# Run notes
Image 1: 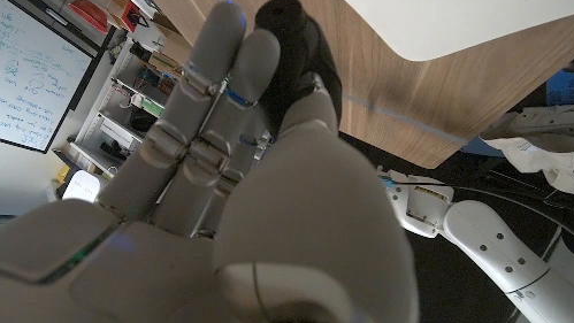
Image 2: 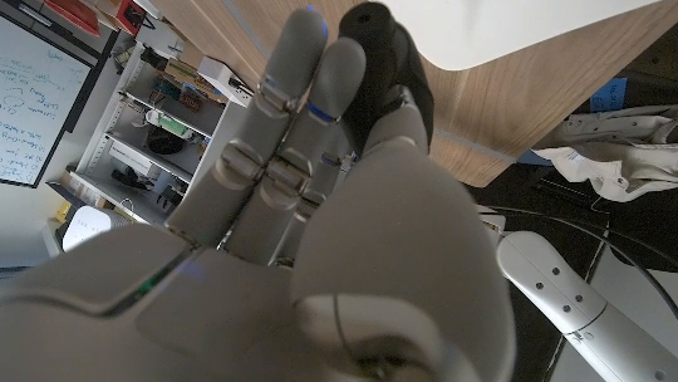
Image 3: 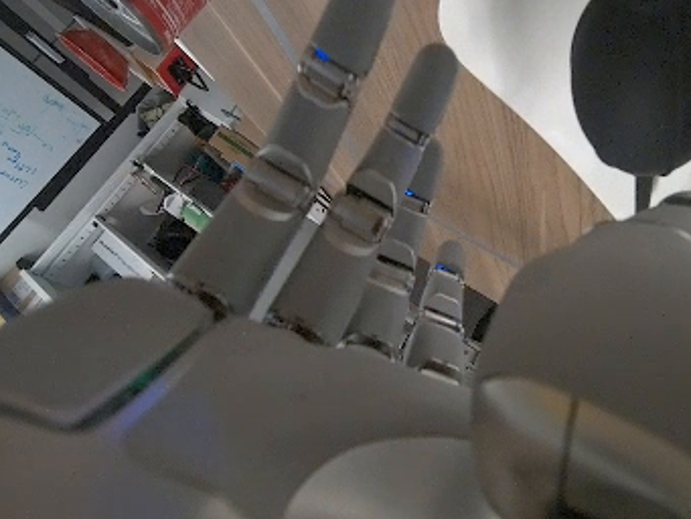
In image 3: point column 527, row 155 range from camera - 27.9cm.
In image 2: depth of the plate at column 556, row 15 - 19.3cm.
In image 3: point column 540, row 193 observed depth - 31.0cm.
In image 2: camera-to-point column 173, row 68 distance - 175.9cm.
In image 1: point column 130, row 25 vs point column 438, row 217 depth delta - 63.4cm.
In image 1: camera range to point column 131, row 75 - 207.4cm.
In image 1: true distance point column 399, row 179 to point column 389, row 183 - 2.1cm.
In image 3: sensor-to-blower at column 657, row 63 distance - 11.3cm.
